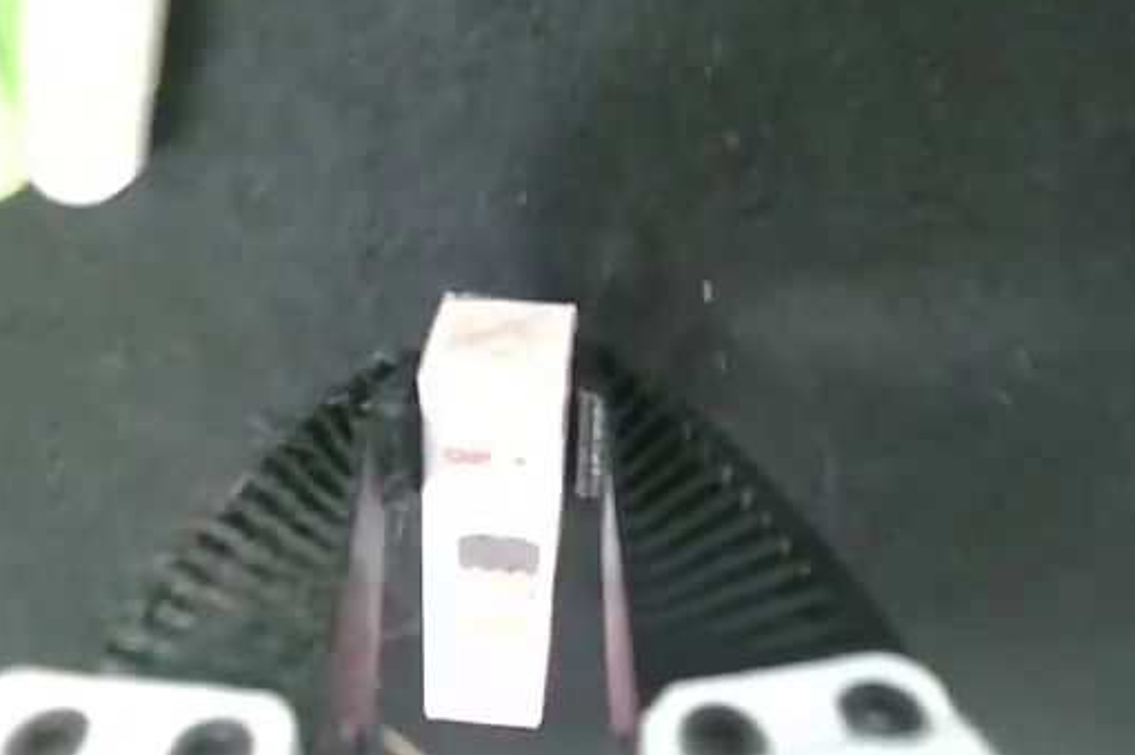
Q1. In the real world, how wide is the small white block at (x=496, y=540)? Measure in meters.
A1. ~0.017 m

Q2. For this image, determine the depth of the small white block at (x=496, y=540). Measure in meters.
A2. ~0.127 m

